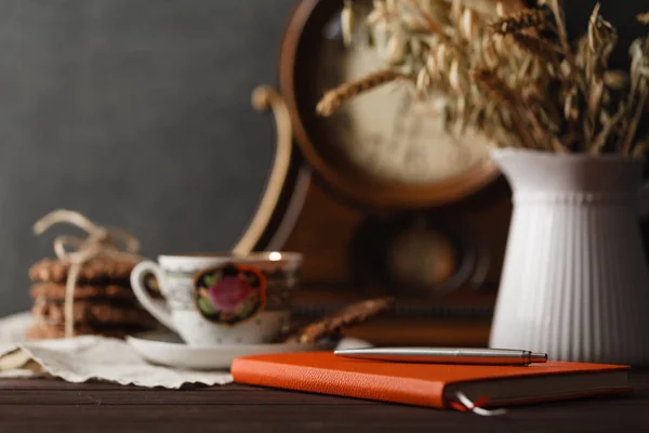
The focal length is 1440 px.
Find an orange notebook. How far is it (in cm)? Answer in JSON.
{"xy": [428, 378], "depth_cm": 80.9}
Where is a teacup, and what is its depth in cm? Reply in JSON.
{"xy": [222, 296], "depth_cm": 98.7}
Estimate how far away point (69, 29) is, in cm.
129.6
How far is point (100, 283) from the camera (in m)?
1.069
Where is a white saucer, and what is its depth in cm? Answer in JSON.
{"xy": [204, 355], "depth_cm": 95.8}
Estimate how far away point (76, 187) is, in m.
1.294
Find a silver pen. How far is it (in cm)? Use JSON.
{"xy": [446, 354], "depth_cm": 86.0}
